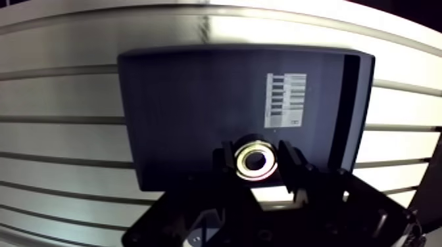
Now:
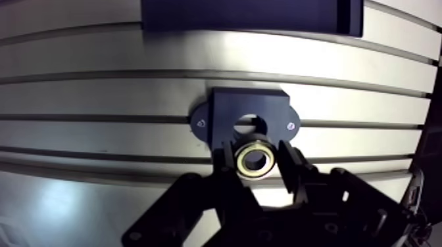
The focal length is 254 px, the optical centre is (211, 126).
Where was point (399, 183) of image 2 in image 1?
out of view
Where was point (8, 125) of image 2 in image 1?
[23, 217]
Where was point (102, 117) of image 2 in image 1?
[110, 225]
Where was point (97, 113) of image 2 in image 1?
[104, 224]
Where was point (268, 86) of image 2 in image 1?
hidden
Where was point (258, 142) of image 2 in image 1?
moved
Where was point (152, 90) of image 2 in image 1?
hidden
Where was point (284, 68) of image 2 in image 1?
[271, 197]
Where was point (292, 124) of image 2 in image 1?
hidden
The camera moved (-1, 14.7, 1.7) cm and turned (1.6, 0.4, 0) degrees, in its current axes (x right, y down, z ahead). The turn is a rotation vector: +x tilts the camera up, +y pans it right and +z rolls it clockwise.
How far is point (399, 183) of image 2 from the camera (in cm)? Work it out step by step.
Match in image 1: out of view, so can't triangulate
Estimated depth ≈ 30.6 cm
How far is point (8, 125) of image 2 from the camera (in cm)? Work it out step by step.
Match in image 1: (23, 217)
Lens distortion: too large to triangulate
Estimated depth ≈ 26.2 cm
